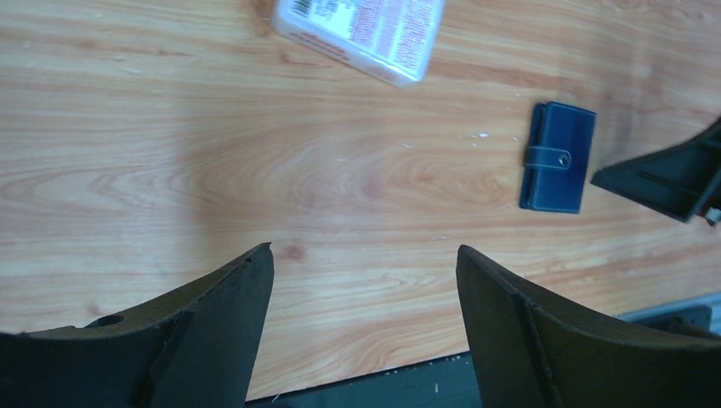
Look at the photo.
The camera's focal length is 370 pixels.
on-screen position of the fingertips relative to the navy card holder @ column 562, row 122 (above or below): Below.
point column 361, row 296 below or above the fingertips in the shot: Below.
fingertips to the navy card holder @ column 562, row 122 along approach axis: 202 mm.
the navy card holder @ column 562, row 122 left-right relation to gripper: Right.
